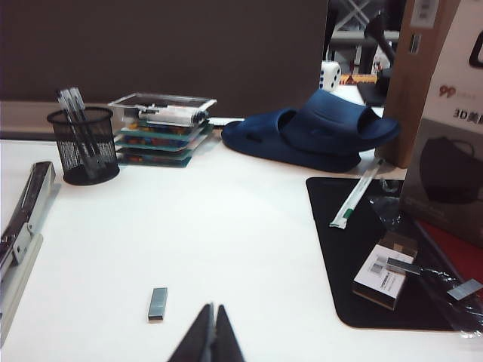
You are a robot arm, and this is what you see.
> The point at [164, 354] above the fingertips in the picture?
no
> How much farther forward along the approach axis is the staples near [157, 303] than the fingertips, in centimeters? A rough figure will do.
14 centimeters
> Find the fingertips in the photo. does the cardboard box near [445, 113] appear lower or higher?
higher
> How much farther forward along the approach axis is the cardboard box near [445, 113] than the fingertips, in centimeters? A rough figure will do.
30 centimeters
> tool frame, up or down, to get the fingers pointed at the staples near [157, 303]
down
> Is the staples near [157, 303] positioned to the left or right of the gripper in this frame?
left
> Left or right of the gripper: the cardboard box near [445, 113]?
right
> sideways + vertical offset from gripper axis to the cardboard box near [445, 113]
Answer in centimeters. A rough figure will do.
22 centimeters right and 5 centimeters down
